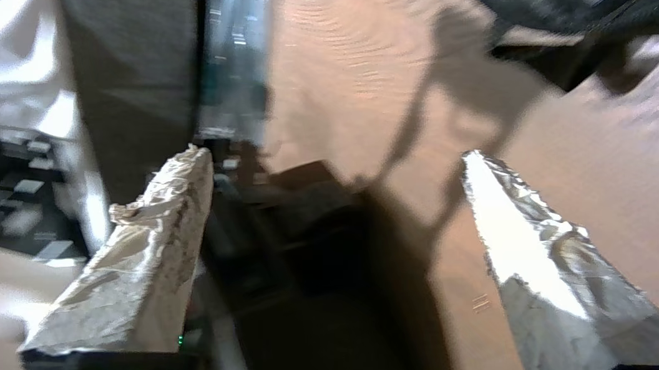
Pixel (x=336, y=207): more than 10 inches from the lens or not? Yes.
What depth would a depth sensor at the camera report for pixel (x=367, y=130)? 21.1 inches or so.
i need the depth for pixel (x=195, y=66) Estimated at 30.5 inches.
